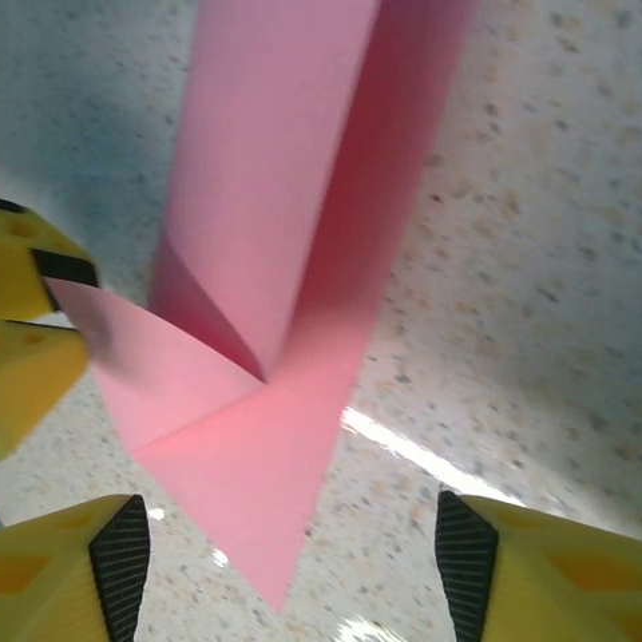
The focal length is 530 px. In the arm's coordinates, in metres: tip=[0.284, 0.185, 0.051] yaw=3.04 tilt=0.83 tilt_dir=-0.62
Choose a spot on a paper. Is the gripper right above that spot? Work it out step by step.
Paper: at (314, 96)
Going straight down, the gripper lands at: (420, 457)
Error right in the image ≈ -0.030 m
Error up in the image ≈ 0.090 m
Image right, in the arm's axes = (cos(yaw), sin(yaw)) = (cos(3.04), sin(3.04)) = (-0.995, 0.101)
Image up, in the arm's axes = (-sin(yaw), cos(yaw)) = (-0.101, -0.995)
Move = error right × image right + error up × image up = -0.030 × (-0.995, 0.101) + 0.090 × (-0.101, -0.995) = (0.021, -0.093) m
Goal = tip + move = (0.284, 0.185) + (0.021, -0.093) = (0.305, 0.092) m
Distance to move = √(0.021² + (-0.093)²) = 0.095 m
Lined up (within 0.02 m)? 0.095 ≥ 0.02, so no
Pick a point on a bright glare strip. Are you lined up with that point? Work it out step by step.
Bright glare strip: at (356, 421)
Going straight down, the gripper lands at: (420, 457)
Error right in the image ≈ -0.020 m
Error up in the image ≈ 0.005 m
Image right, in the arm's axes = (cos(yaw), sin(yaw)) = (cos(3.04), sin(3.04)) = (-0.995, 0.101)
Image up, in the arm's axes = (-sin(yaw), cos(yaw)) = (-0.101, -0.995)
Move = error right × image right + error up × image up = -0.020 × (-0.995, 0.101) + 0.005 × (-0.101, -0.995) = (0.019, -0.007) m
Goal = tip + move = (0.284, 0.185) + (0.019, -0.007) = (0.303, 0.178) m
Distance to move = √(0.019² + (-0.007)²) = 0.02025 m
Lined up (within 0.02 m)? 0.02025 ≥ 0.02, so no
